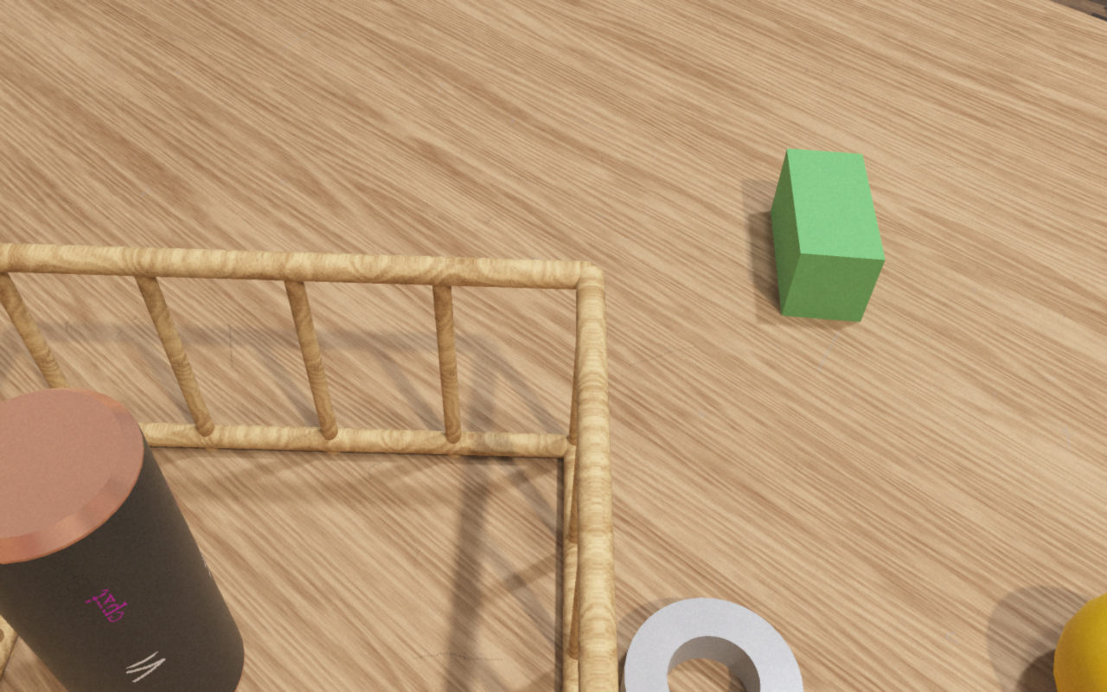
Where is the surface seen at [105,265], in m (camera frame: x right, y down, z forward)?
(-0.151, -0.027, 0.322)

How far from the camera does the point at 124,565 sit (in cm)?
24.9

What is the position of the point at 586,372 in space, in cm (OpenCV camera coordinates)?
(1.0, 0.8, 29.5)

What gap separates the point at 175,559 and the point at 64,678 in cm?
5.3

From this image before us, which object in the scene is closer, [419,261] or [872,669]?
[419,261]

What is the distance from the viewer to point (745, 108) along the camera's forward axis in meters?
0.584

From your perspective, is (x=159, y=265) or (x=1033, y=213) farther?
(x=1033, y=213)

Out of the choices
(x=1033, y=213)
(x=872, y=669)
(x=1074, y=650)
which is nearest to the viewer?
(x=1074, y=650)

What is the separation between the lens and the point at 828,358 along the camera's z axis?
0.451m

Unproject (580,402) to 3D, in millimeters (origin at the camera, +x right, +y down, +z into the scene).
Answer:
(8, 17, 289)

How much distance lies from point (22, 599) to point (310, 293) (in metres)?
0.245

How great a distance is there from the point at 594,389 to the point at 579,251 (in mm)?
214

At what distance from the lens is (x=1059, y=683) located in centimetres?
32.6

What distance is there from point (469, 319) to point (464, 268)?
0.137m

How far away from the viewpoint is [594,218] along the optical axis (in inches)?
20.15

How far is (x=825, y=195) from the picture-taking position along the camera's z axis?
46.5 centimetres

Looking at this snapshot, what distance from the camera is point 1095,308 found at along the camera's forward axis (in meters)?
0.479

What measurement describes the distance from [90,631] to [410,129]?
0.366 meters

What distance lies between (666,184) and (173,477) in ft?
0.973

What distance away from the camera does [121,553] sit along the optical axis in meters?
0.246

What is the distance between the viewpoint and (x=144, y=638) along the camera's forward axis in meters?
0.273

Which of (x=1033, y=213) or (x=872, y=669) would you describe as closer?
(x=872, y=669)

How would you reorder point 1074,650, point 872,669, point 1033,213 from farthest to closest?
point 1033,213
point 872,669
point 1074,650
